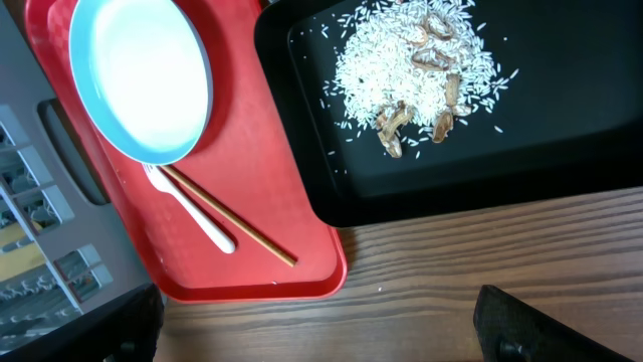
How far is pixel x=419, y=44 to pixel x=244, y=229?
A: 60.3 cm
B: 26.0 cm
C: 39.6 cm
B
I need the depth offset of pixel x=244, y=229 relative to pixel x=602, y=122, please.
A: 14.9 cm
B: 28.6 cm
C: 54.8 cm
A
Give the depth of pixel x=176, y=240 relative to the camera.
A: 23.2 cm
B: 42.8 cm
B
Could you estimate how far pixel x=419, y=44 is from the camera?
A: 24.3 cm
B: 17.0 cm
A
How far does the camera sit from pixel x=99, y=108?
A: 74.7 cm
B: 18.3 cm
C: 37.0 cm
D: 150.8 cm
C
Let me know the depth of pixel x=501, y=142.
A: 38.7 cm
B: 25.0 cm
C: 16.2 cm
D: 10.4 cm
B
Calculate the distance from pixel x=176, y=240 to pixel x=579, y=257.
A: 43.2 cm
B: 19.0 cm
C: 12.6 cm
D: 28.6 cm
A
